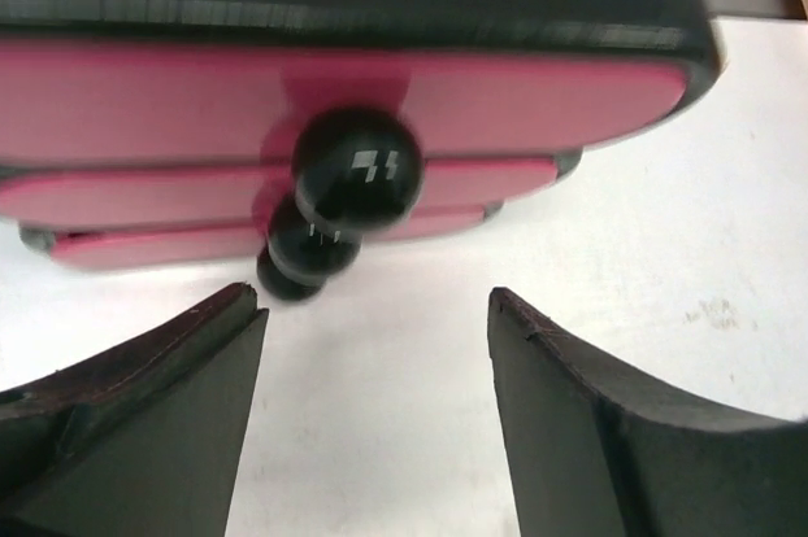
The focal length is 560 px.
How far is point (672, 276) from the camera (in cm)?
33.4
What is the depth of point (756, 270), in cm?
35.5
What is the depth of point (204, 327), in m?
0.11
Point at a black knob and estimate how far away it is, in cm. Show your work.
Location: (357, 151)
Edges: (294, 172), (422, 172)
Size in pixels = 422 - 294 = 128 px
Actual size ~ 2.8 cm
Depth = focal length * actual size / size in pixels = 560 * 2.8 / 128 = 12.2 cm
